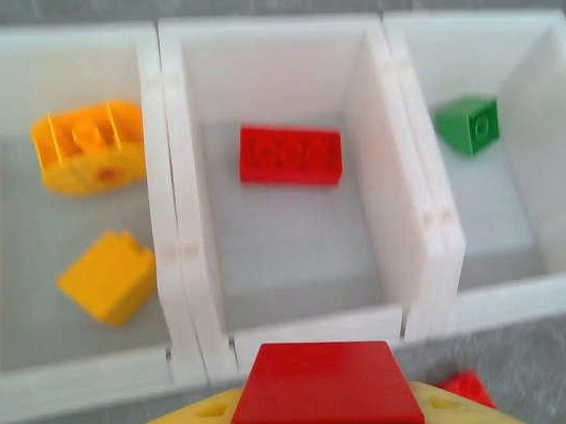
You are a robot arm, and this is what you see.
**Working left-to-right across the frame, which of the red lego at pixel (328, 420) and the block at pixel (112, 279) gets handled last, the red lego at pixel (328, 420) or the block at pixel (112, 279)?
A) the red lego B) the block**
A

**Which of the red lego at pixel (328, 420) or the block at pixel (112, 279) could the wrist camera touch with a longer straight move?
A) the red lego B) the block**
B

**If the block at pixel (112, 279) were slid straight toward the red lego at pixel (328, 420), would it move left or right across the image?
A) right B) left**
A

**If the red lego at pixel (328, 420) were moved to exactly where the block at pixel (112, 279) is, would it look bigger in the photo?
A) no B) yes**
A

